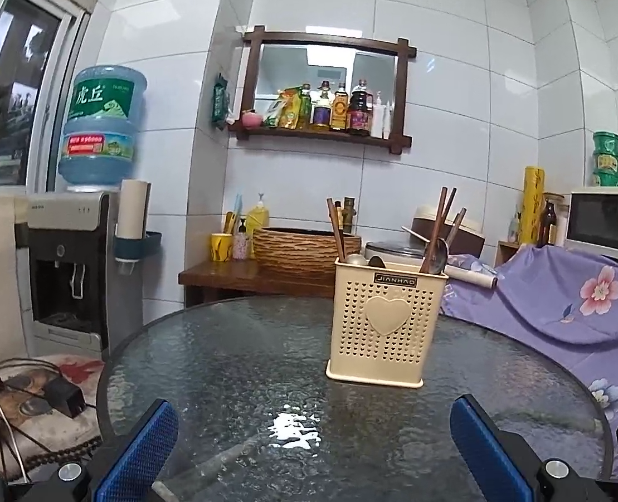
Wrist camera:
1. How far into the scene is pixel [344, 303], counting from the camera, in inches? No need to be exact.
17 in
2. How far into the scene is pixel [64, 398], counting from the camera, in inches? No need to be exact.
15 in
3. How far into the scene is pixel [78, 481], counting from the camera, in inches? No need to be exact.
2 in
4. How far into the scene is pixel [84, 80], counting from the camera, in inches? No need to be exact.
31 in
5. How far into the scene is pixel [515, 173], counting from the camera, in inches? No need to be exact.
56 in
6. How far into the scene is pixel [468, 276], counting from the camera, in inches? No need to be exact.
39 in
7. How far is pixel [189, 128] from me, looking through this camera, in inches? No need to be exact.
42 in
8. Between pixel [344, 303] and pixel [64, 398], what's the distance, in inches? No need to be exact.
18 in
